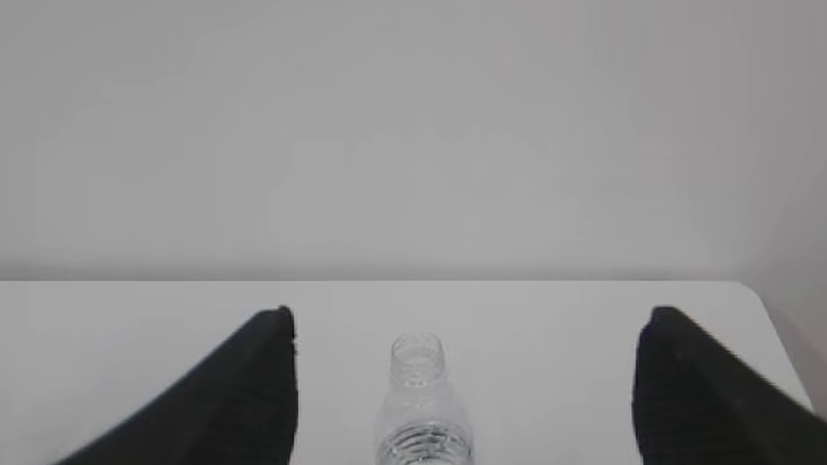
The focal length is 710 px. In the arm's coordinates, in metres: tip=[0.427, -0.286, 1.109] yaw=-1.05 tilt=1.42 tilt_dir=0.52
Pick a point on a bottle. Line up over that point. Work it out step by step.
Bottle: at (423, 458)
Spot straight below the gripper: below the image
Offset right in the image ≈ -0.024 m
Offset up in the image ≈ 0.175 m
Image right, in the arm's axes = (cos(yaw), sin(yaw)) = (cos(-1.05), sin(-1.05)) = (0.498, -0.867)
Image up, in the arm's axes = (-sin(yaw), cos(yaw)) = (0.867, 0.498)
Move = offset right × image right + offset up × image up = -0.024 × (0.498, -0.867) + 0.175 × (0.867, 0.498) = (0.140, 0.108) m
Goal = tip + move = (0.427, -0.286) + (0.140, 0.108) = (0.567, -0.178) m
Length of the move = √(0.140² + 0.108²) = 0.177 m
Lined up already (within 0.02 m)? 0.177 ≥ 0.02, so no
